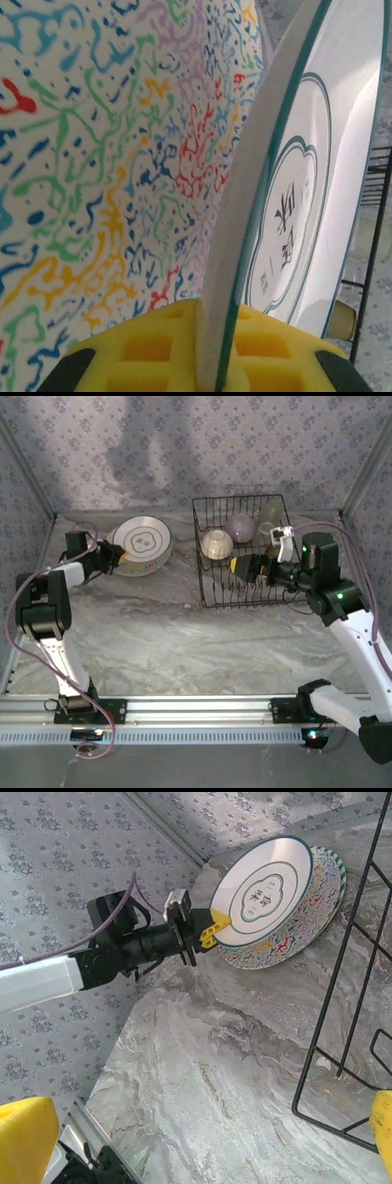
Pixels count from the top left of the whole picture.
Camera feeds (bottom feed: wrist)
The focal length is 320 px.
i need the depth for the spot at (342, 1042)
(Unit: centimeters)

39.9 cm.

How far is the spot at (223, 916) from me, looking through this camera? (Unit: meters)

0.534 m.

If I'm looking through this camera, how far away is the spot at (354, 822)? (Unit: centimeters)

55.5 cm.

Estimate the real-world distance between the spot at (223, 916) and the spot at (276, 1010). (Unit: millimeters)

179 mm.

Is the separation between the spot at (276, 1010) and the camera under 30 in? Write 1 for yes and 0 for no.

1

